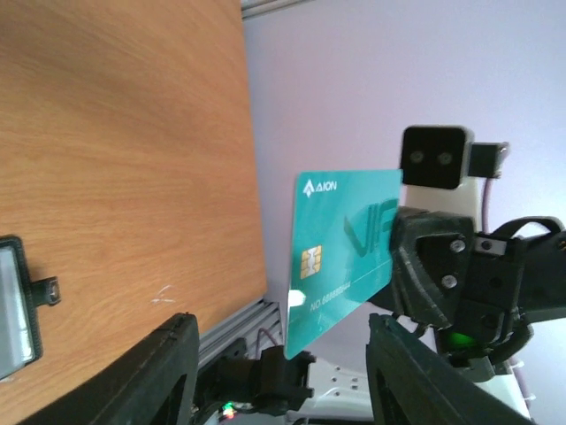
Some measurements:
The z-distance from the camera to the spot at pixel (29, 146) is 30.0cm.
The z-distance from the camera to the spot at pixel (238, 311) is 66.4cm.
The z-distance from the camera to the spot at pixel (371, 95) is 76.9cm.
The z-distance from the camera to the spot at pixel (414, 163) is 23.7cm.
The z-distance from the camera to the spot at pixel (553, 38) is 66.2cm.
